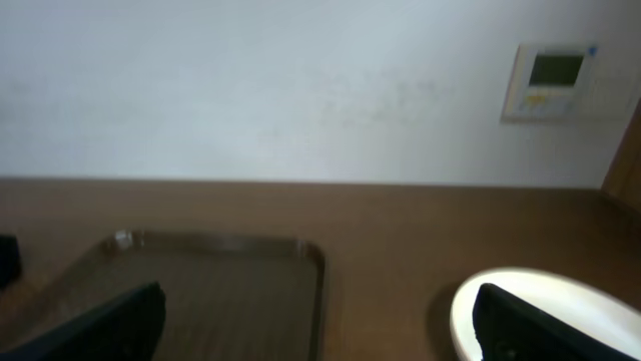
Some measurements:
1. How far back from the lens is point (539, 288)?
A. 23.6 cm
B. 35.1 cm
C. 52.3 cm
B
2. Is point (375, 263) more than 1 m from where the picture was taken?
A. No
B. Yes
A
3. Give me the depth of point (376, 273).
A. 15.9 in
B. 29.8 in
A
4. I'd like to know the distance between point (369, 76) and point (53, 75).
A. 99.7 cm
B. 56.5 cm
B
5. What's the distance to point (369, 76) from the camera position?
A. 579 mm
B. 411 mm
A
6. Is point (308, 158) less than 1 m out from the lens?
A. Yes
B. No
A
